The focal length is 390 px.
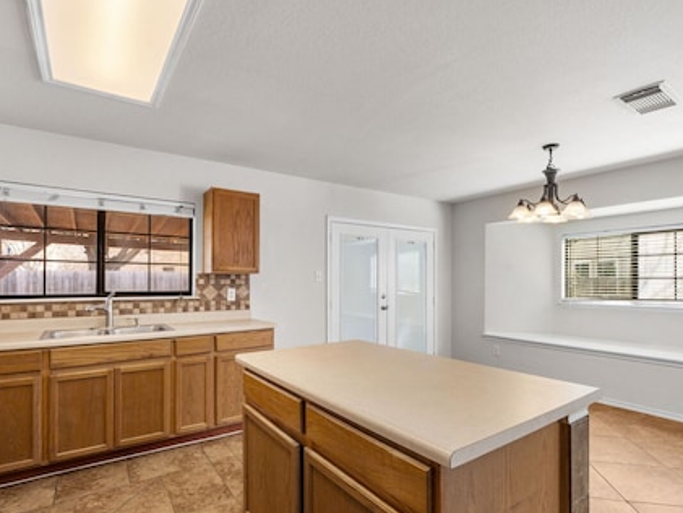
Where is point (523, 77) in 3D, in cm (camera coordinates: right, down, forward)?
(98, -96, 221)

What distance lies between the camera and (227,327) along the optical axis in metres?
3.27

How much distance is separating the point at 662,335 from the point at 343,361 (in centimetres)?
425

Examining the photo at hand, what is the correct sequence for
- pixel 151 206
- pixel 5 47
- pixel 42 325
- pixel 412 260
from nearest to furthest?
pixel 5 47 < pixel 42 325 < pixel 151 206 < pixel 412 260

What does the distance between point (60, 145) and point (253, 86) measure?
1.85 m

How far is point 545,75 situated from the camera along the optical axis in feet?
7.17

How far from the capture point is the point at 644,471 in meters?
2.60

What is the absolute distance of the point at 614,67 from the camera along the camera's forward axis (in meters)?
2.11

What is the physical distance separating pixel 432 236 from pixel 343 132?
2.82 m

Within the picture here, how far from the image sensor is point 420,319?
5.31 metres

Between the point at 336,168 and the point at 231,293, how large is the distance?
5.31 feet

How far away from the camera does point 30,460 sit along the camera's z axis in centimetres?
235

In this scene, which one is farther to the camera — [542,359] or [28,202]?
[542,359]

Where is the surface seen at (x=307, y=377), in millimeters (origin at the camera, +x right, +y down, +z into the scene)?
(-134, 476, 1496)

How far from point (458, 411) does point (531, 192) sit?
13.7 ft

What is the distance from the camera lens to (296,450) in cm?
142

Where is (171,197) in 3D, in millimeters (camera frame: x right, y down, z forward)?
(-1534, -519, 3521)

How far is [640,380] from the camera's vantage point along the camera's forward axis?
3.80 m

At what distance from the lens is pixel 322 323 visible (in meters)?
4.36

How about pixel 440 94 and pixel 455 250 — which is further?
pixel 455 250

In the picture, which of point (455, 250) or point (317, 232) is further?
point (455, 250)

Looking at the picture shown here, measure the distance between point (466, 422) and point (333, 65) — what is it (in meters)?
1.82

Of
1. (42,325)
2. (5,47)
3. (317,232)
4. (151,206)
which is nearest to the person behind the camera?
(5,47)
